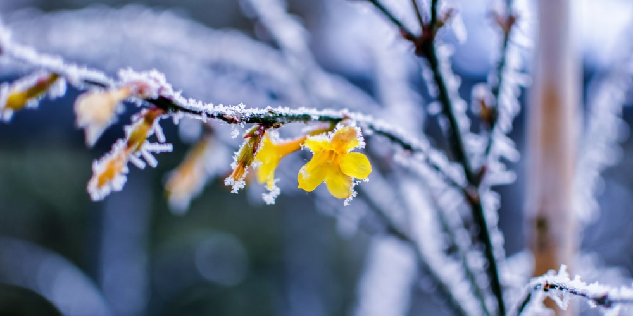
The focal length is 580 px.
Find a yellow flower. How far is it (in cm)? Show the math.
Position in the image: (335, 162)
Opposite edges: (307, 191), (361, 135)
Size in pixels = √((361 - 307)² + (191 - 135)²) = 78 px
True size ≈ 2.0 cm
Depth = focal length · true size / size in pixels = 580 · 2.0 / 78 = 14.9 cm
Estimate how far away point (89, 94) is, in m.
0.146
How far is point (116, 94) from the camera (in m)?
0.138
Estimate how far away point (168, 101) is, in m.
0.140
